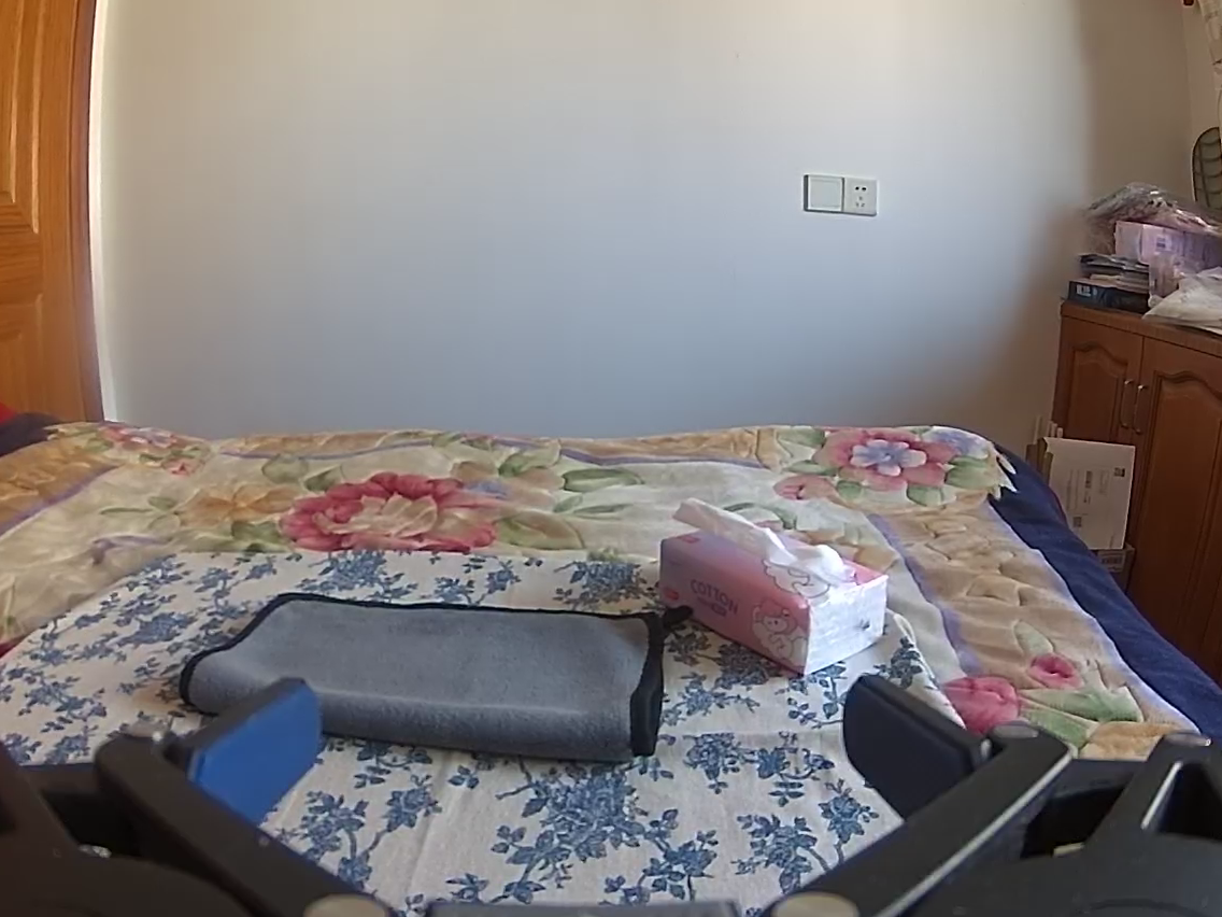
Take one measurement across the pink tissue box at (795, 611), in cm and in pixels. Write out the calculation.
Real span ≈ 17.3 cm
Edge pixels: (659, 585), (882, 628)
Span in pixels = √((882 − 659)² + (628 − 585)²) = 227 px
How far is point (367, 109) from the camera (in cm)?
167.3
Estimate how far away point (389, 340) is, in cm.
185.1
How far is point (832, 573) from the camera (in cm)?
50.5
